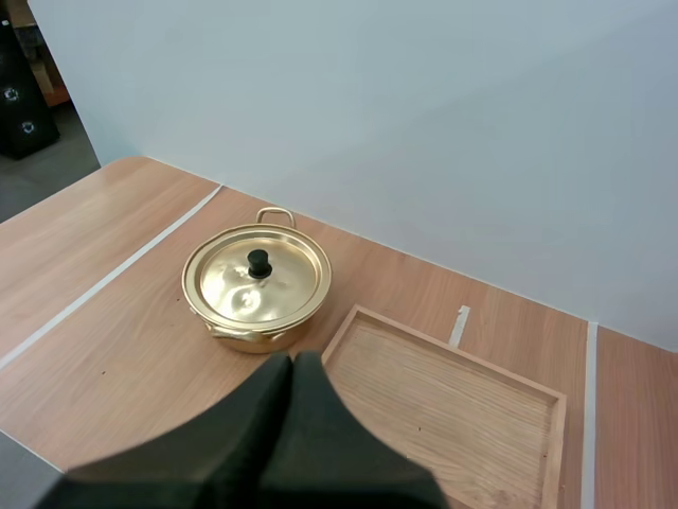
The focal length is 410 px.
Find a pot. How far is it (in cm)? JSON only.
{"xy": [257, 280], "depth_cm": 46.6}
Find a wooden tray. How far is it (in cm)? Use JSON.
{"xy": [469, 419], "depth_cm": 43.6}
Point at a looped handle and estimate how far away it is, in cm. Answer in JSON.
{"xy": [267, 209], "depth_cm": 54.0}
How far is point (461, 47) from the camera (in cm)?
41.7
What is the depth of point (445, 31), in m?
0.413
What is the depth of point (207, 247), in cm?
50.4
